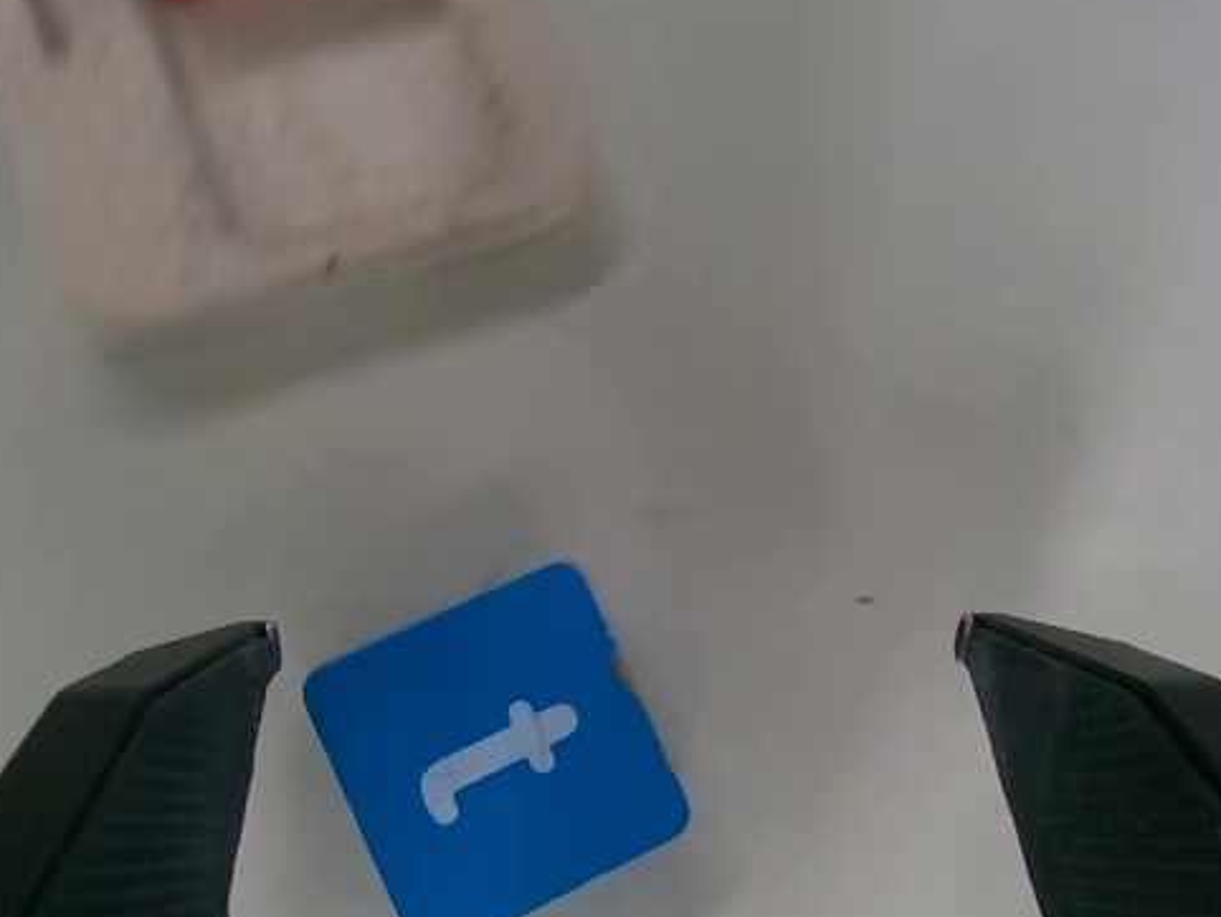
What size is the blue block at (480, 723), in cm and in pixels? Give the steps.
Actual span ≈ 3.3 cm
Endpoints: (432, 618), (559, 894)
Apparent span = √((559 - 432)² + (894 - 618)²) = 304 px
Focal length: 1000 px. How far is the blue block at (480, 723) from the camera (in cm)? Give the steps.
Distance = focal length · actual span / apparent span = 1000 · 3.3 / 304 = 10.9 cm
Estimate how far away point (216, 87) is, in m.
0.120
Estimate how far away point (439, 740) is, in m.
0.108
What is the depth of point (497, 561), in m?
0.119
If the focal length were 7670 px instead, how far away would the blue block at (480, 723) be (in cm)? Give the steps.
Distance = focal length · actual span / apparent span = 7670 · 3.3 / 304 = 83.3 cm
